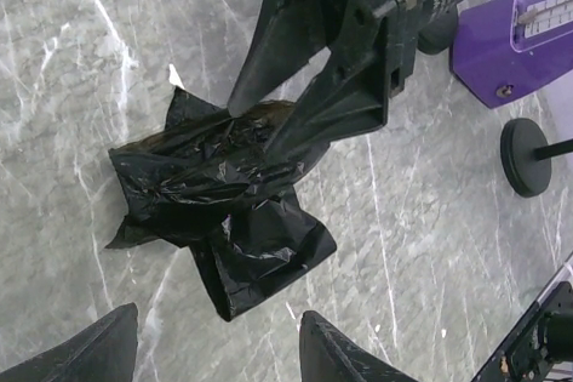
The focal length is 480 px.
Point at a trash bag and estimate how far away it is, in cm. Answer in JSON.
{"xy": [202, 187], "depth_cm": 30.7}
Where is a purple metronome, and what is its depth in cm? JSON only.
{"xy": [522, 40], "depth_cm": 53.0}
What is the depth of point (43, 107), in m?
0.315
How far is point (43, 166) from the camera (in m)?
0.311
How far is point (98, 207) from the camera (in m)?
0.329
